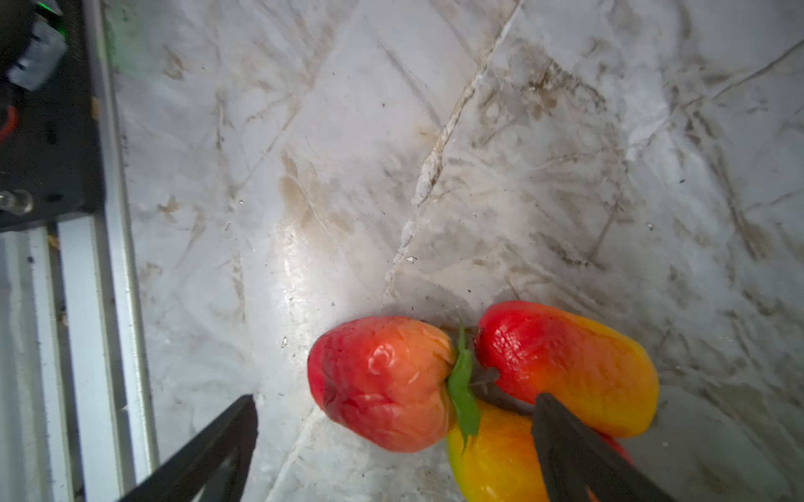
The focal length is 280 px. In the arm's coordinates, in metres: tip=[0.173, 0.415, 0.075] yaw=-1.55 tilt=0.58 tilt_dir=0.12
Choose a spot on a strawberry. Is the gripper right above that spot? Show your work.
Strawberry: pixel (382, 382)
Spot straight below the gripper: (395, 395)
Gap right in the picture ≈ -0.005 m
Gap up in the picture ≈ 0.003 m
Picture right, in the arm's axes = (cos(yaw), sin(yaw)) = (cos(-1.55), sin(-1.55)) = (0.021, -1.000)
Picture up, in the arm's axes = (-sin(yaw), cos(yaw)) = (1.000, 0.021)
Move = gap right × picture right + gap up × picture up = -0.005 × (0.021, -1.000) + 0.003 × (1.000, 0.021) = (0.003, 0.005) m
New position = tip + move = (0.173, 0.415) + (0.003, 0.005) = (0.176, 0.420) m
Length of the move = √(0.003² + 0.005²) = 0.006 m
Lined up (within 0.02 m)? 0.006 < 0.02, so yes
